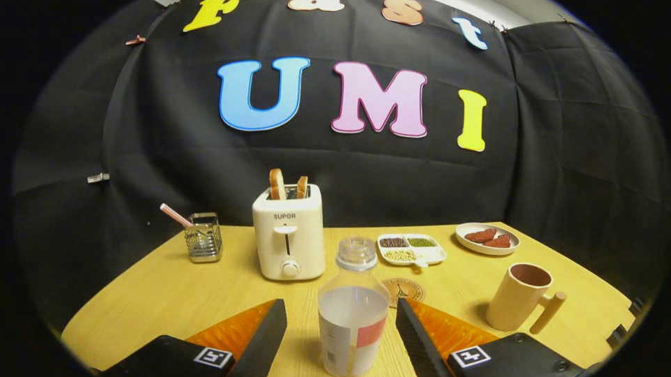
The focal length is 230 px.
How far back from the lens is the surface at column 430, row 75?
About 74 cm.
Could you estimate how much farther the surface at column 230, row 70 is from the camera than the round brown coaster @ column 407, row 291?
About 28 cm.
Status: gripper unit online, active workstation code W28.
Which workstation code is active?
W28
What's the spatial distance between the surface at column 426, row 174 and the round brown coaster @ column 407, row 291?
About 57 cm.
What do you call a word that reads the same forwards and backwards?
A palindrome
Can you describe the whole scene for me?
A gripper with black and orange fingers reaches over a light wooden table set with kitchen items and food, in front of a black cloth backdrop. Colorful letters are fixed to the cloth. The view is wide and curved, with dark corners.
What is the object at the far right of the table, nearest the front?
A tan mug with a handle
